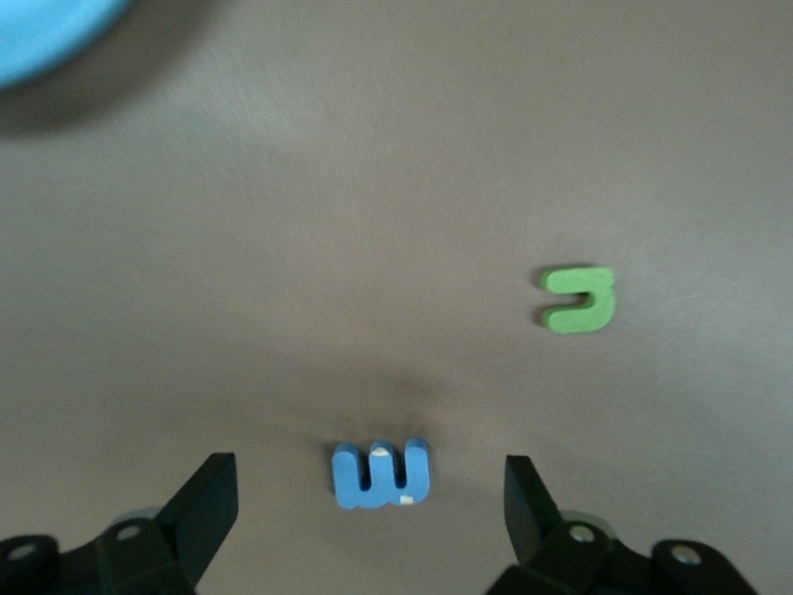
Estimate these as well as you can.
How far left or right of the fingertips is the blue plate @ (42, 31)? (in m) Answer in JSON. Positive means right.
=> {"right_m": -0.100}
